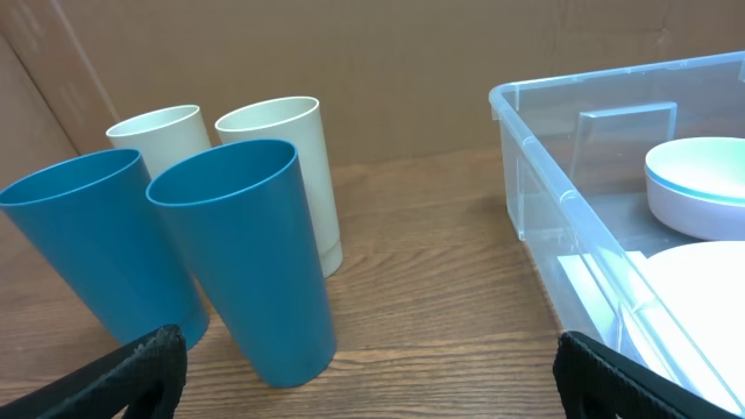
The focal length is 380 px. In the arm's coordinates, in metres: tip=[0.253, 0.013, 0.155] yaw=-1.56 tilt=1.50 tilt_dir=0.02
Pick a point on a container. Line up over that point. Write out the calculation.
Container: at (583, 121)
Spot straight below the gripper: below the picture
Error right in the picture ≈ 0.208 m
Error up in the picture ≈ 0.312 m
Picture right, in the arm's axes = (cos(yaw), sin(yaw)) = (cos(-1.56), sin(-1.56)) = (0.011, -1.000)
Picture up, in the arm's axes = (-sin(yaw), cos(yaw)) = (1.000, 0.011)
Move = error right × picture right + error up × picture up = 0.208 × (0.011, -1.000) + 0.312 × (1.000, 0.011) = (0.314, -0.205) m
Goal = tip + move = (0.253, 0.013) + (0.314, -0.205) = (0.567, -0.192) m
Length of the move = √(0.314² + (-0.205)²) = 0.375 m
Lined up to begin with (within 0.02 m)? 0.375 ≥ 0.02, so no
